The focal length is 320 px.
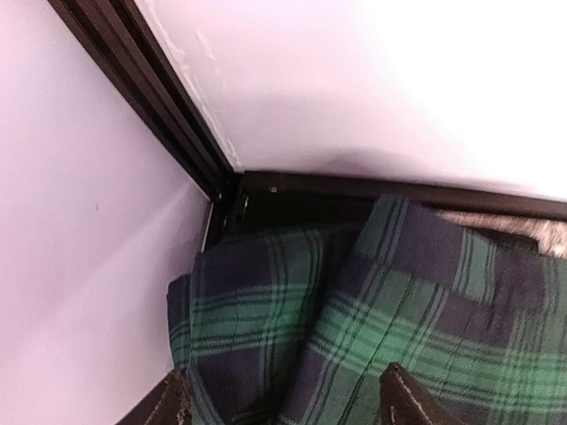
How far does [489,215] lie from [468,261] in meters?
0.113

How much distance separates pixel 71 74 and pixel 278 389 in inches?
8.84

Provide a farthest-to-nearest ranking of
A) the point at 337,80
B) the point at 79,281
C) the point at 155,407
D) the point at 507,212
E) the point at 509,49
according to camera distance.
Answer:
the point at 507,212
the point at 337,80
the point at 79,281
the point at 509,49
the point at 155,407

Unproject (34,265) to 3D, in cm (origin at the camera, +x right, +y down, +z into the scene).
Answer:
(-13.2, 2.8, 13.1)

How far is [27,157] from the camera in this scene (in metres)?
0.123

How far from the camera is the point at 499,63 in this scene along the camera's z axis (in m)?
0.145

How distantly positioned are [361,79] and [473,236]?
127 millimetres

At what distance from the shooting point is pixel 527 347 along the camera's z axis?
147 mm

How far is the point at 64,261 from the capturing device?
0.153m

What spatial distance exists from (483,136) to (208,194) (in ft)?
0.868

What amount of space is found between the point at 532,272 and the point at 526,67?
136 millimetres

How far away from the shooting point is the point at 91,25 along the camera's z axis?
0.447ft

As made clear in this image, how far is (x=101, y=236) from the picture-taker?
0.185 m

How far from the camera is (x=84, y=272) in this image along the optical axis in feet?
0.557

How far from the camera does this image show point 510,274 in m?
0.175

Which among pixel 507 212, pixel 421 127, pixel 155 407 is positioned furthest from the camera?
pixel 507 212

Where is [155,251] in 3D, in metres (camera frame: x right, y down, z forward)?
(-0.107, 0.033, 0.249)

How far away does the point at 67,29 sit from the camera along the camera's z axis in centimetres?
13.2

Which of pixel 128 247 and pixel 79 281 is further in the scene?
pixel 128 247

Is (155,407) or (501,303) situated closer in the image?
(155,407)

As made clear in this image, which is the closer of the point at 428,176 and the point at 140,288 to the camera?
the point at 140,288

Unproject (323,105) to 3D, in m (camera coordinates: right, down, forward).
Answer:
(0.029, -0.077, 0.220)

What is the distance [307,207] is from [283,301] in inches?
4.90
